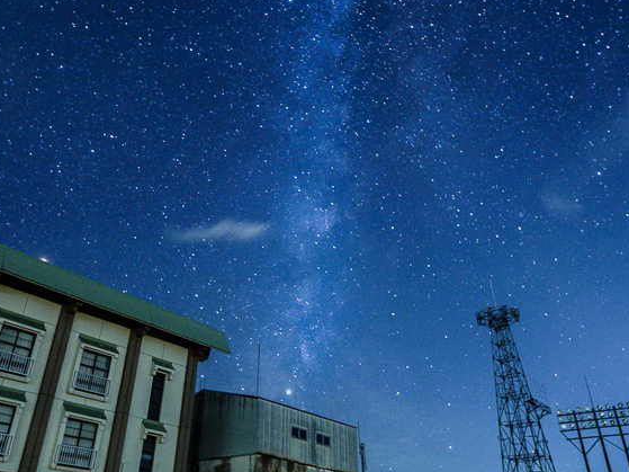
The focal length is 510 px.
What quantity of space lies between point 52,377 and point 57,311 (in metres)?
3.16

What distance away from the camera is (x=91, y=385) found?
2415 centimetres

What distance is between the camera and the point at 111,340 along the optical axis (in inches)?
1018

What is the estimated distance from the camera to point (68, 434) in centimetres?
2281

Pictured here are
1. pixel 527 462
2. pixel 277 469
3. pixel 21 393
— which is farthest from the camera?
pixel 527 462

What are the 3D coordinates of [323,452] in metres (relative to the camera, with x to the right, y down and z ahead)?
(0.49, 14.57, 35.47)

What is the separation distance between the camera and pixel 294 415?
113 feet

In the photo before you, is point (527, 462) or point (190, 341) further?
point (527, 462)

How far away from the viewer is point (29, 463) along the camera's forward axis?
69.0ft

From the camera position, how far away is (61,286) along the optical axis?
23.9 m

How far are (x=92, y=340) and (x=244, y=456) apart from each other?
12147 millimetres

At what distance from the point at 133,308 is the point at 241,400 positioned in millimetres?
10320

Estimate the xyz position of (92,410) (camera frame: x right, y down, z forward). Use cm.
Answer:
(-1036, 811, 2357)

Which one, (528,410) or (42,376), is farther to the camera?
(528,410)

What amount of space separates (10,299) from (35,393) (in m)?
4.39

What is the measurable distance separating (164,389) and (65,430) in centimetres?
554

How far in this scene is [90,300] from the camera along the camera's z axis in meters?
24.8

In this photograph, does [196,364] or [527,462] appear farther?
[527,462]

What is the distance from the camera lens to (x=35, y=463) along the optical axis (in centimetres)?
2123

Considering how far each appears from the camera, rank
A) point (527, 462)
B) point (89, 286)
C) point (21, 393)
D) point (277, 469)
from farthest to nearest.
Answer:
1. point (527, 462)
2. point (277, 469)
3. point (89, 286)
4. point (21, 393)

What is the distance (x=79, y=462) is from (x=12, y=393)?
4.33m

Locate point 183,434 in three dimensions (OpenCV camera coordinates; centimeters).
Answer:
(-695, 1044, 2713)

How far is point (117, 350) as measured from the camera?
2572 cm
